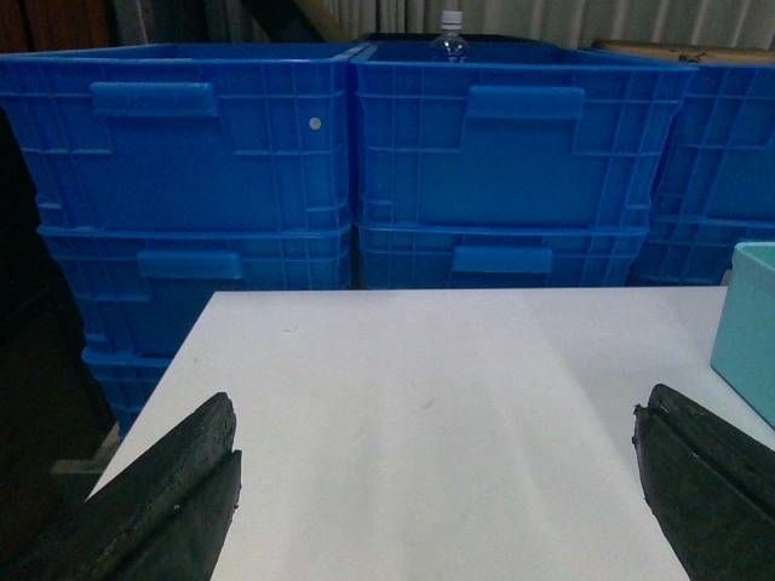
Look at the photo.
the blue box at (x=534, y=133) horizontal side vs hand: Right
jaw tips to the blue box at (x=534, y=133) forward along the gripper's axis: 407 mm
